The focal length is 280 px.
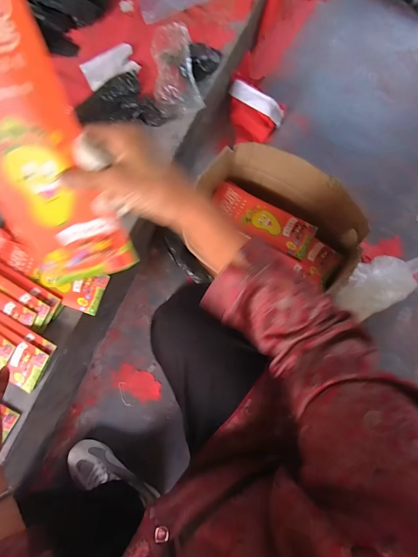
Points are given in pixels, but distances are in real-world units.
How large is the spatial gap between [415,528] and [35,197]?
32.8 cm

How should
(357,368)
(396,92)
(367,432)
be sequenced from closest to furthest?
(367,432) < (357,368) < (396,92)

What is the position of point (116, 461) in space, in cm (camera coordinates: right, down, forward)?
(-21.7, 42.9, 65.8)

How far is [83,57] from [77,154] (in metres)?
0.819

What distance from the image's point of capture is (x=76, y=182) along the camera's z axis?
0.781 feet

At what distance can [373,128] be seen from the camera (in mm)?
941

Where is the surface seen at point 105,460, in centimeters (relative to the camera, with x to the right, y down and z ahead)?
(-23.5, 41.6, 64.1)

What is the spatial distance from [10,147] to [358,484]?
0.329 m

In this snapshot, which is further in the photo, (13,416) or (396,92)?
(396,92)

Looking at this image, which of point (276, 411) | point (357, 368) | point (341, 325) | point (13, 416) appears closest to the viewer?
point (357, 368)

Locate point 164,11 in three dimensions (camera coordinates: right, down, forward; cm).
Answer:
(-13.3, -80.4, 84.8)

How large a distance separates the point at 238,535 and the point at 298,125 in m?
1.072

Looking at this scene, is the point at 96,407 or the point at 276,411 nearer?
the point at 276,411

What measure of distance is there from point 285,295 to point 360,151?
0.908m

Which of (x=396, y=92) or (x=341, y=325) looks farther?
(x=396, y=92)

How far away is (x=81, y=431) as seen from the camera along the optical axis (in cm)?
71.4

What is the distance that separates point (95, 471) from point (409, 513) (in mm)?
679

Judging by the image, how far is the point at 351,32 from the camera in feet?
3.550

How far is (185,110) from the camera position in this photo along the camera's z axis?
74.7 centimetres

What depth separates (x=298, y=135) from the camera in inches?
37.61

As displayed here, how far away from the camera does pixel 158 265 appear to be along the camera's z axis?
819mm

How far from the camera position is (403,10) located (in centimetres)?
110.3

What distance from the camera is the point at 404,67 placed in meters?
1.010
